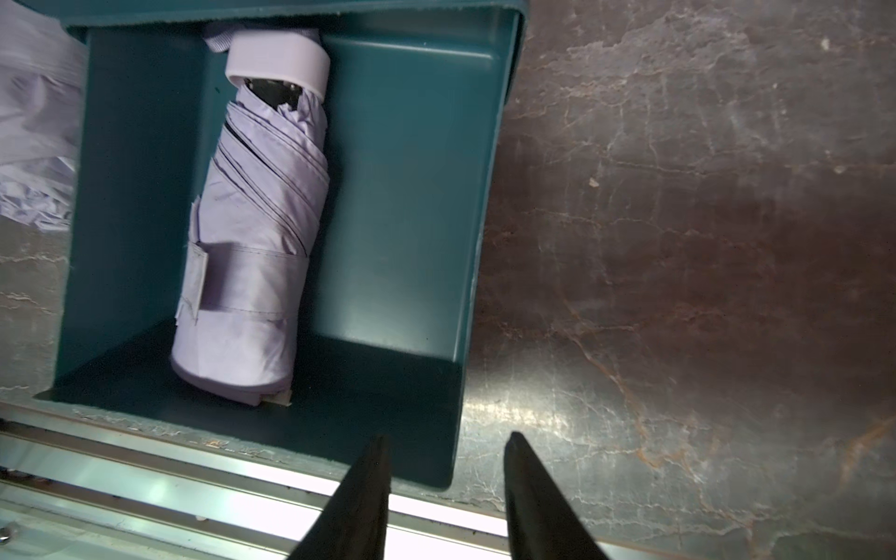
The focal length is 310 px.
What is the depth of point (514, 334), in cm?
18.2
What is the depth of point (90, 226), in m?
0.14
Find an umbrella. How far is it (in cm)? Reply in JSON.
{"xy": [256, 211], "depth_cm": 15.2}
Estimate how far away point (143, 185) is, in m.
0.16
